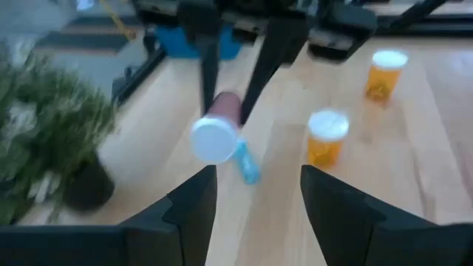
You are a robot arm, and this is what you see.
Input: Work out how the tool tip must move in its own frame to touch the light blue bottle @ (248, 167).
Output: Right 0.2 centimetres, down 8.9 centimetres and forward 18.0 centimetres
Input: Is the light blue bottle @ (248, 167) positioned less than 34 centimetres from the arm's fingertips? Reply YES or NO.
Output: YES
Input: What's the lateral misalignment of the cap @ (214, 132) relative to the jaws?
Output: Left 2.3 centimetres
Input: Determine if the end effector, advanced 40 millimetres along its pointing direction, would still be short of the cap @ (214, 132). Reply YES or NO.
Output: NO
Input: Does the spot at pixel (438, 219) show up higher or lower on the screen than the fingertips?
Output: Lower
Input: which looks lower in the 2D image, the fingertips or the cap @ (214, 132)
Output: The fingertips
